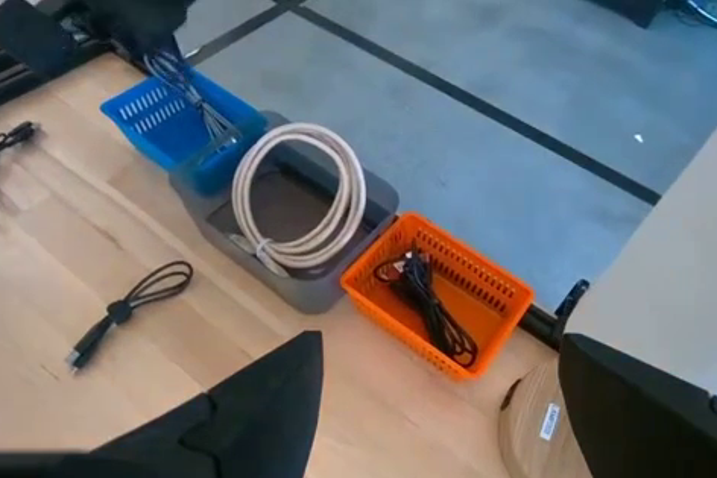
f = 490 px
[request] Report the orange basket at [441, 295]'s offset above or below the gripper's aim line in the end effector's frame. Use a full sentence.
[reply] The gripper's vertical error to the orange basket at [441, 295], expressed in its own frame, is 15.1 cm down.
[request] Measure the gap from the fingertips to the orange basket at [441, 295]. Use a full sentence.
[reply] Measured at the fingertips, my distance to the orange basket at [441, 295] is 40.7 cm.
